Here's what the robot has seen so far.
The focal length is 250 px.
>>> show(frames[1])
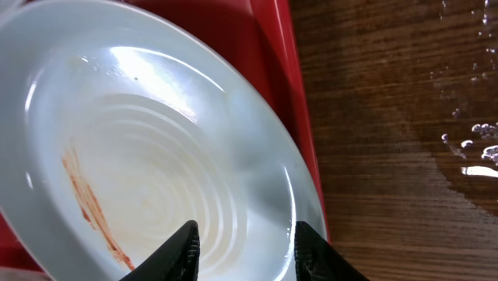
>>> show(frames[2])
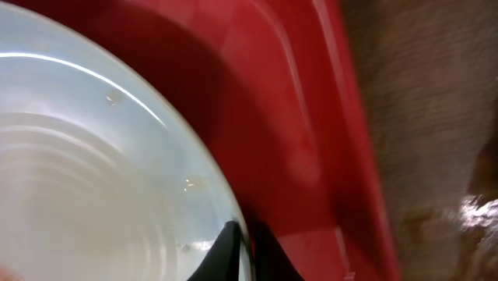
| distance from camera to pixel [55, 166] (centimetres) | 10.8 |
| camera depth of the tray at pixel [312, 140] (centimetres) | 8.8 |
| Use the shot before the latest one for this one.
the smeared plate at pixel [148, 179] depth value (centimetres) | 13.2 |
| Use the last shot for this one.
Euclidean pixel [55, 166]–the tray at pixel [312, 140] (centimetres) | 10.8 |
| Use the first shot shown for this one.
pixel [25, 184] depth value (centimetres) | 15.1 |
